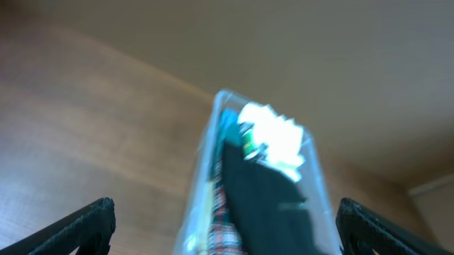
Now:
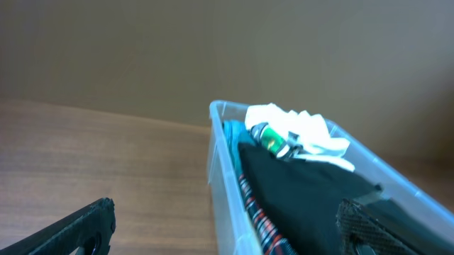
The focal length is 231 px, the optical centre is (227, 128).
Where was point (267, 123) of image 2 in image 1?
[253, 126]
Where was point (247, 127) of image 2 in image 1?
[239, 121]
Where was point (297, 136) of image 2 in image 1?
[267, 147]
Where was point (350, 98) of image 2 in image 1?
[342, 113]
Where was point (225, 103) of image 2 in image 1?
[230, 95]
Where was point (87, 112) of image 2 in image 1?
[120, 55]
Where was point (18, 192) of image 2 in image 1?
[67, 120]
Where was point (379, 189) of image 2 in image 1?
[303, 201]
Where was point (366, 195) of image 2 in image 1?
[289, 204]
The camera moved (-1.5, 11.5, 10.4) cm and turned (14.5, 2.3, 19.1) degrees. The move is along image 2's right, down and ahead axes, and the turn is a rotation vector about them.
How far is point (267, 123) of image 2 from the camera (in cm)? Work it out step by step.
In image 1: (253, 126)
Lens distortion: small
With the camera's turn undone = (253, 126) rotated by (-14.5, -2.3, -19.1) degrees = (252, 177)
Parallax in y = 177 - 123 = 54 px
Pixels from centre = 177 - 128 = 49 px
Depth = (focal length · move down - pixels from centre · move ahead) / parallax = (231 · 11.5 - 49 · 10.4) / 54 = (2656.5 - 509.6) / 54 = 2146.9 / 54 = 39.8 cm
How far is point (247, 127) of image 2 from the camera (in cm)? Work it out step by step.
In image 1: (239, 121)
Lens distortion: small
With the camera's turn undone = (239, 121) rotated by (-14.5, -2.3, -19.1) degrees = (237, 177)
Parallax in y = 177 - 127 = 50 px
Pixels from centre = 177 - 128 = 49 px
Depth = (focal length · move down - pixels from centre · move ahead) / parallax = (231 · 11.5 - 49 · 10.4) / 50 = (2656.5 - 509.6) / 50 = 2146.9 / 50 = 42.9 cm
